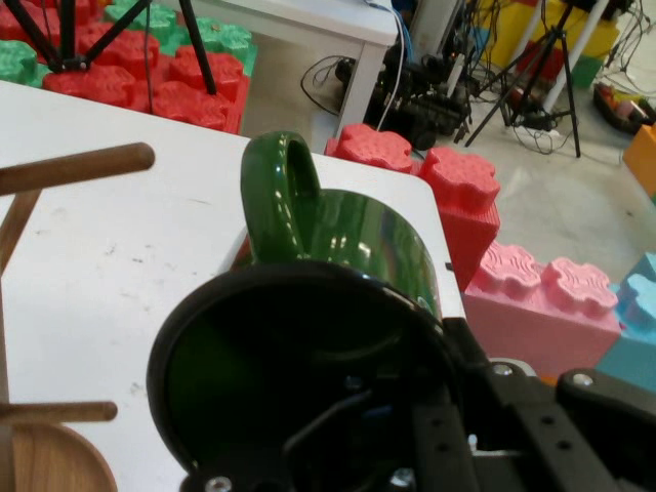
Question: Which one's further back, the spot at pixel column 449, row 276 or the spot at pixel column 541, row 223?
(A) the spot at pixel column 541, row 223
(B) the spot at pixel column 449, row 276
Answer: (A) the spot at pixel column 541, row 223

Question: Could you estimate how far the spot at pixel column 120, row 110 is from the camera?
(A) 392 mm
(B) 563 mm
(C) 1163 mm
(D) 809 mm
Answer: (D) 809 mm

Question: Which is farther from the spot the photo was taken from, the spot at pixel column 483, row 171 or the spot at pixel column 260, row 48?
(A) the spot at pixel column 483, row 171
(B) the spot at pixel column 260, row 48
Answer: (B) the spot at pixel column 260, row 48

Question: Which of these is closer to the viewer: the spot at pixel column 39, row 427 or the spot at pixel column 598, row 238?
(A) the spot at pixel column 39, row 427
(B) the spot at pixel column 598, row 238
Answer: (A) the spot at pixel column 39, row 427

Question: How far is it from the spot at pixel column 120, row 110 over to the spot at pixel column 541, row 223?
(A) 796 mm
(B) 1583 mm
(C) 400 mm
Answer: (B) 1583 mm

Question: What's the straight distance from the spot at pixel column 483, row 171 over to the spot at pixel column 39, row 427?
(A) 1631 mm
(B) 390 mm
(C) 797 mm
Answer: (C) 797 mm

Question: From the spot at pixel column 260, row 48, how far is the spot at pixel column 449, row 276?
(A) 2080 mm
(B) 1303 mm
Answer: (A) 2080 mm

